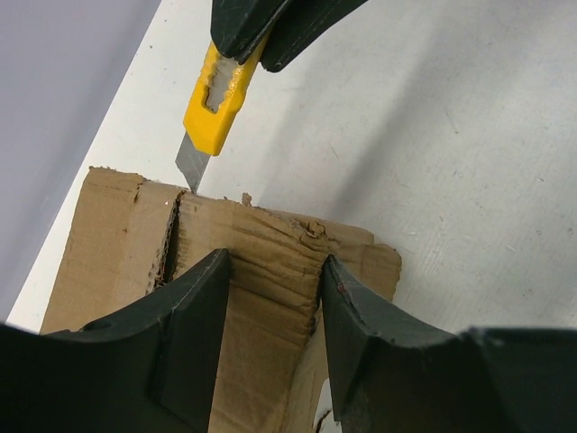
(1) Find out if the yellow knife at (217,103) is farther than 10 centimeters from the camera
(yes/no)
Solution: Yes
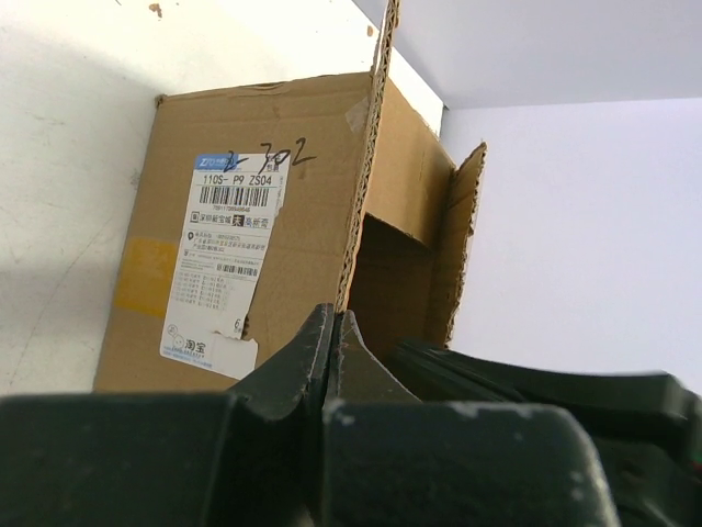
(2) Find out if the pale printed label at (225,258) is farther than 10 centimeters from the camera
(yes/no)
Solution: Yes
